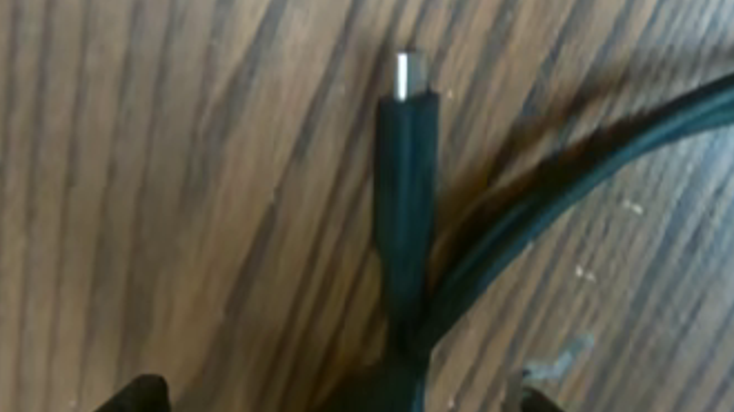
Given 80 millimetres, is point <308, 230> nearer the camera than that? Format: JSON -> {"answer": false}
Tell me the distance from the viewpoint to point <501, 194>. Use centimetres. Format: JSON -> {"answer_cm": 11.3}
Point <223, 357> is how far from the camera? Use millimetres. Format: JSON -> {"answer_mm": 130}
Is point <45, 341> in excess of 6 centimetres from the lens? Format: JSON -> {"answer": true}
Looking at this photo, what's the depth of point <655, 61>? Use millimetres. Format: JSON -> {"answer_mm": 103}
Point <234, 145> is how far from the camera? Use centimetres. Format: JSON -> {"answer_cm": 11.7}
